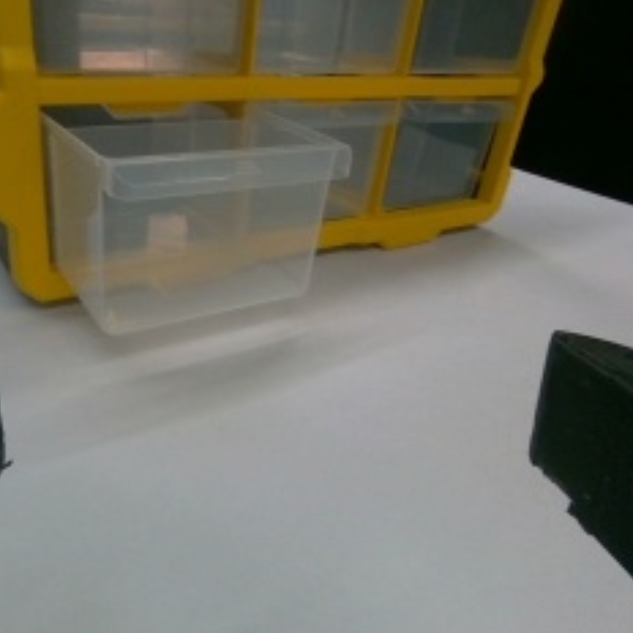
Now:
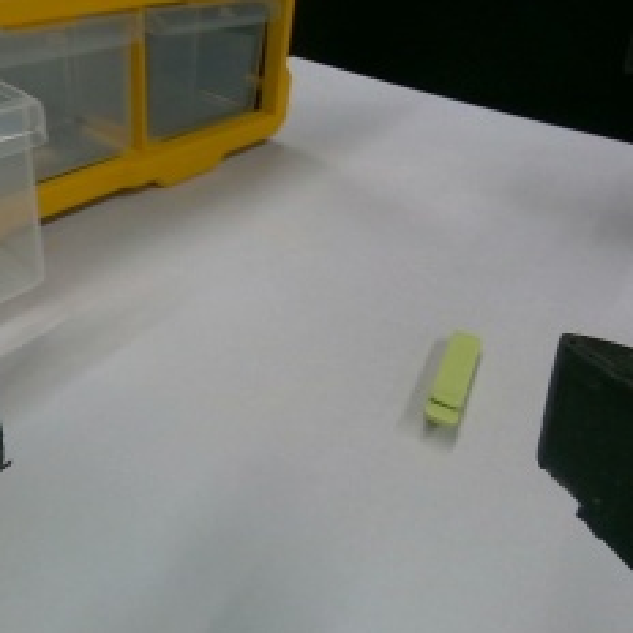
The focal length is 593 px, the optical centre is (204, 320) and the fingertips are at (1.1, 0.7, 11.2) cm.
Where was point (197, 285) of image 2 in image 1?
[419, 325]
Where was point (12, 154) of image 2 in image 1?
[314, 181]
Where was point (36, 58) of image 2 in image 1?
[316, 126]
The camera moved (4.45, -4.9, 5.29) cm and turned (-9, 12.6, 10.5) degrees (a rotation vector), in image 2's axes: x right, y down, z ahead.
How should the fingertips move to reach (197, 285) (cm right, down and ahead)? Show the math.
In image 1: (419, 325)
Lens distortion: small
Corrected for the turn = (419, 325) rotated by (9, -12.6, -10.5) degrees = (272, 207)
Shift in y = 207 − 285 = -78 px
Pixels from centre = 207 − 320 = -113 px
Depth = (focal length × move down − pixels from centre × move ahead) / shift = (593 × (-4.9) − (-113) × 5.29) / (-78) = (-2905.7 − (-597.77)) / (-78) = -2307.93 / (-78) = 29.6 cm
Right of the camera = (x − centre x) × depth / focal length = (197 − 204) × 29.6 / 593 = -0.3 cm
Down from the camera = (y − centre y) × depth / focal length = (285 − 320) × 29.6 / 593 = -1.7 cm
From the fingertips = (right, down, depth) − fingertips = (-0.3, -1.7, 29.6) − (1.1, 0.7, 11.2) = (-1.4, -2.4, 18.4) cm
If I closed now, would that point be between the fingertips? no
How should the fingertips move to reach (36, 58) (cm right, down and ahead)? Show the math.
In image 1: (316, 126)
Lens distortion: small
Corrected for the turn = (316, 126) rotated by (9, -12.6, -10.5) degrees = (140, 13)
Shift in x = 140 − 36 = 104 px
Pixels from centre = 140 − 204 = -64 px
Depth = (focal length × move right − pixels from centre × move ahead) / shift = (593 × 4.45 − (-64) × 5.29) / 104 = (2638.85 − (-338.56)) / 104 = 2977.41 / 104 = 28.6 cm
Right of the camera = (x − centre x) × depth / focal length = (36 − 204) × 28.6 / 593 = -8.1 cm
Down from the camera = (y − centre y) × depth / focal length = (58 − 320) × 28.6 / 593 = -12.6 cm
From the fingertips = (right, down, depth) − fingertips = (-8.1, -12.6, 28.6) − (1.1, 0.7, 11.2) = (-9.2, -13.3, 17.4) cm
If I closed now, would that point be between the fingertips? no
